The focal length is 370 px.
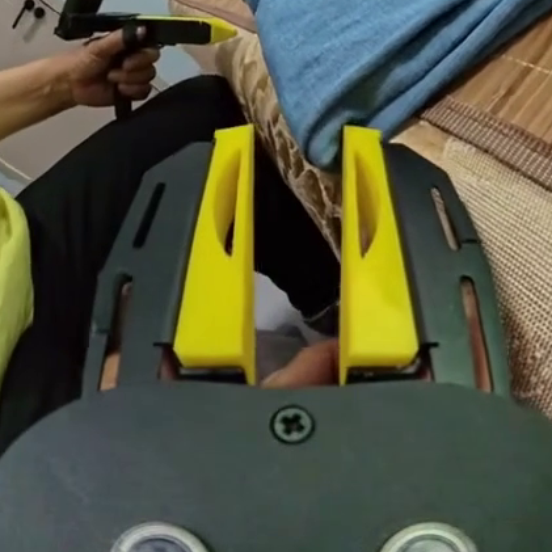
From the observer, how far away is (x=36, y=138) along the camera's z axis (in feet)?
5.134

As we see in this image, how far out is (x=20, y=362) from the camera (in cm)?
24.9

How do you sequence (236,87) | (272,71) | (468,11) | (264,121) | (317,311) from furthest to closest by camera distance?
1. (317,311)
2. (236,87)
3. (264,121)
4. (272,71)
5. (468,11)

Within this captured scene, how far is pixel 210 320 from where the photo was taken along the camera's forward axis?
0.073 meters

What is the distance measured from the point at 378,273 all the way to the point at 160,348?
4.6 centimetres

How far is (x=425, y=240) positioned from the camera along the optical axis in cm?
7.9

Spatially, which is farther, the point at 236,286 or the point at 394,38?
the point at 394,38

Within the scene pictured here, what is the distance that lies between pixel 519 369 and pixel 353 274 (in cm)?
6.5

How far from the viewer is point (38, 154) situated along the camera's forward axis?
1627mm

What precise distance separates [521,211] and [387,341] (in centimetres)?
7.0

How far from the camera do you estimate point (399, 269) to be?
7.7 cm

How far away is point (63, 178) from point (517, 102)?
40.4 cm

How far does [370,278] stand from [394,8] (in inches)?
5.93

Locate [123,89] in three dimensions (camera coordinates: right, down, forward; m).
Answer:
(-0.170, -0.188, 0.341)

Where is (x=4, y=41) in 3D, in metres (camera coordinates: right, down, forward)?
(-1.266, -0.912, 1.150)

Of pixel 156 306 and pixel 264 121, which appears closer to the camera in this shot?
pixel 156 306

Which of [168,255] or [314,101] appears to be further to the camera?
[314,101]

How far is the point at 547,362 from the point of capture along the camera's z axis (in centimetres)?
8.8

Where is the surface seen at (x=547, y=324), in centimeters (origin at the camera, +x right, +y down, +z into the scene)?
(7.5, 1.9, 8.9)

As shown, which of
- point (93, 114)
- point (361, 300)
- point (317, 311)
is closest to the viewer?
point (361, 300)

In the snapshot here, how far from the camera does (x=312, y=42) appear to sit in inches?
6.84

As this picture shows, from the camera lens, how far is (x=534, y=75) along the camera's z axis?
0.333 feet

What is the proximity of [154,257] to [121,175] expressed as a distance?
12.38 inches
